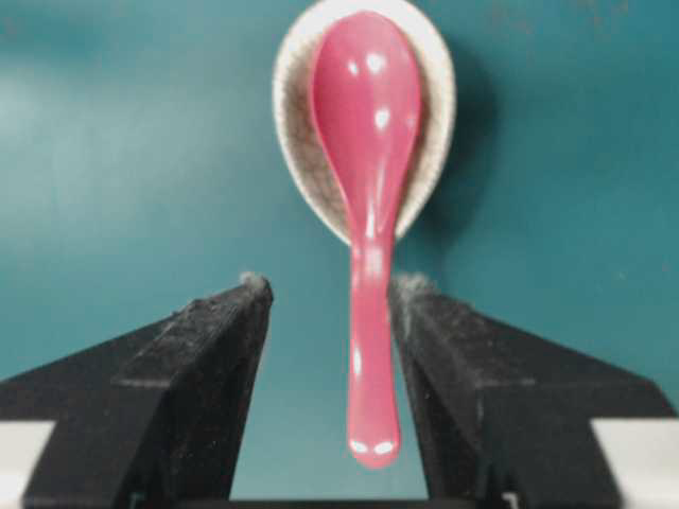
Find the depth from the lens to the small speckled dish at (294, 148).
about 24.5cm
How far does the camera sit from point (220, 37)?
about 27.8cm
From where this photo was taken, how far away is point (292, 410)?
about 26.7cm
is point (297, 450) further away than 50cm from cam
no
